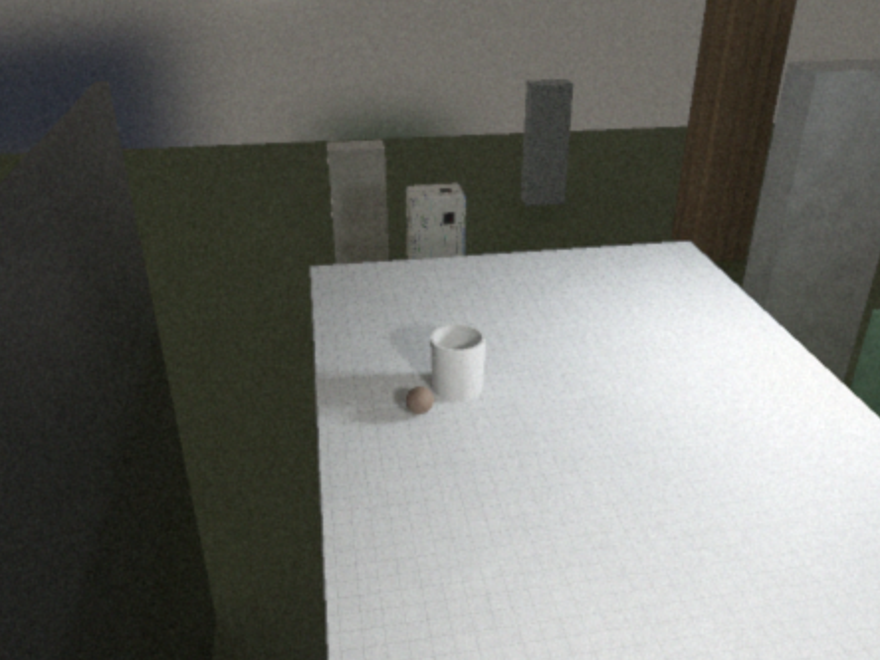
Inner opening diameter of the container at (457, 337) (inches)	2.8
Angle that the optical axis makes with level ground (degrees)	30
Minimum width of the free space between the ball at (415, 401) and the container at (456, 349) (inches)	1.0
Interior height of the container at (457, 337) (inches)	3.3
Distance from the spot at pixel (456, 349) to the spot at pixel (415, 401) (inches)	3.6
